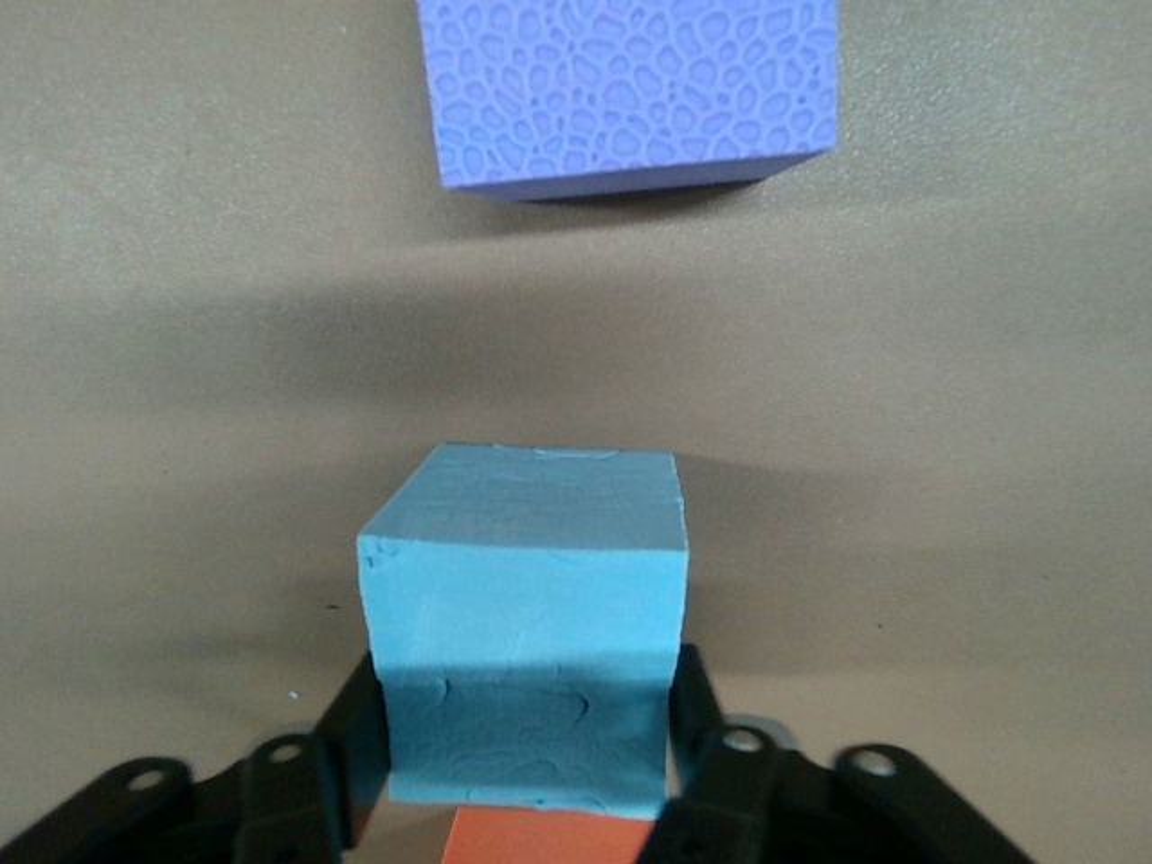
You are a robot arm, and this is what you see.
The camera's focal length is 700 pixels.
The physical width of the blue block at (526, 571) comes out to 0.059 metres.
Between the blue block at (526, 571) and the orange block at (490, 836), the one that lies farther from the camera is the orange block.
